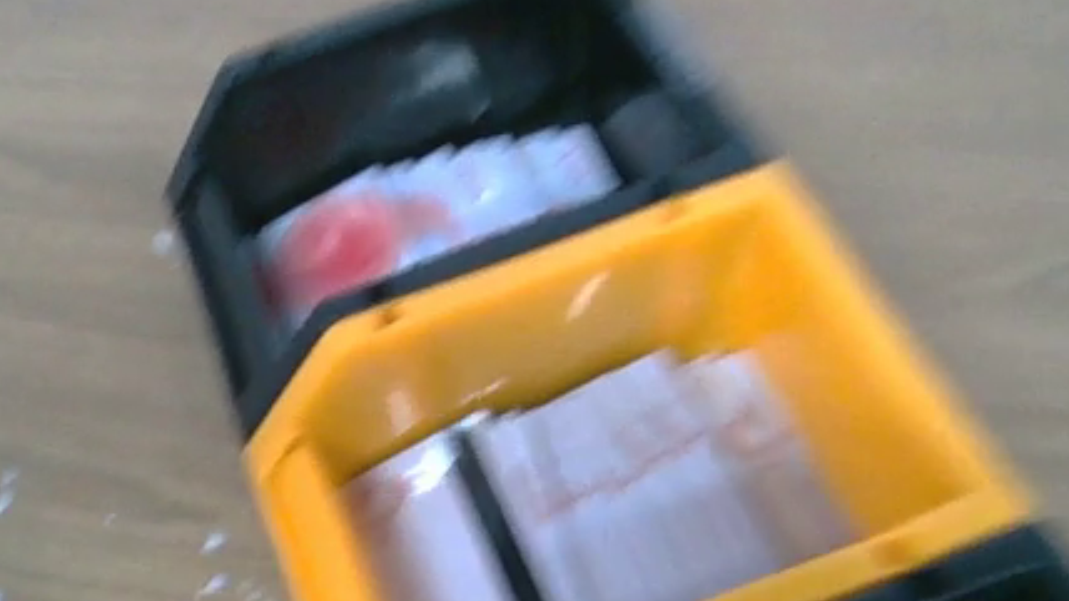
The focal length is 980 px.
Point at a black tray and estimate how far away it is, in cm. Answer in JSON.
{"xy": [549, 38], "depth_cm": 36.4}
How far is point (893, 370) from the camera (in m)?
0.251
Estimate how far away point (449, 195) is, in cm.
37.4
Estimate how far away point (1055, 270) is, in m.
0.342
